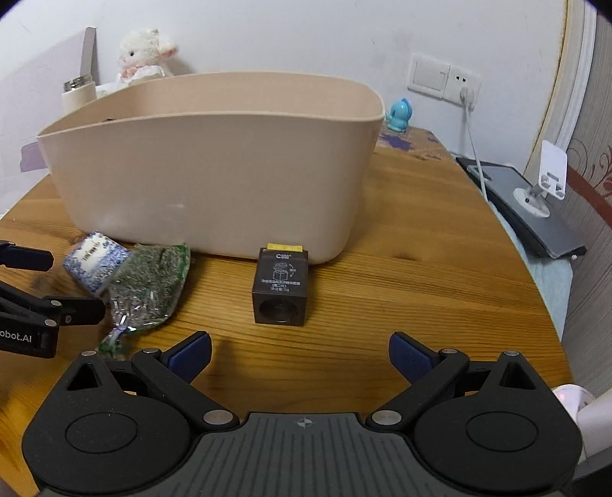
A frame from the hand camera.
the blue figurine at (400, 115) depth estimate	19 in
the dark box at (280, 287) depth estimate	7 in
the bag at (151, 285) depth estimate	7 in
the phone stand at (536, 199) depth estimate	18 in
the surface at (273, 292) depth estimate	6 in
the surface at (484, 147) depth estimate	23 in
